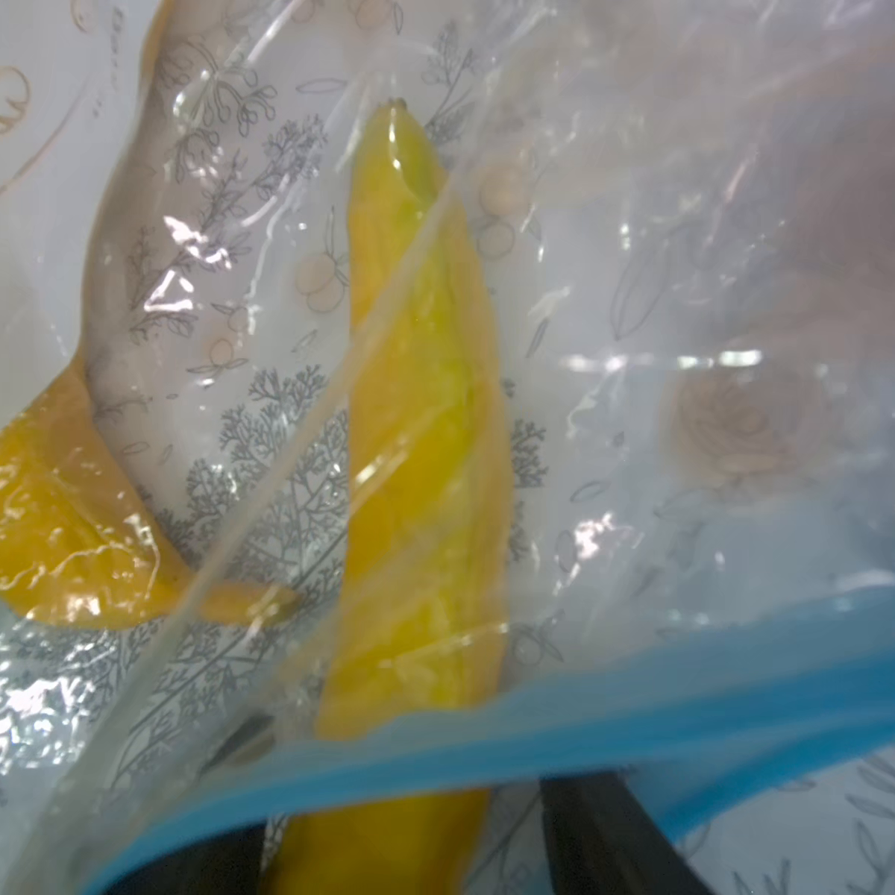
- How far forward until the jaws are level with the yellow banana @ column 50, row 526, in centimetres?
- 3.9cm ahead.
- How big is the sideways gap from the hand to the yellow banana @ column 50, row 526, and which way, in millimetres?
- I'd say 86mm to the left.
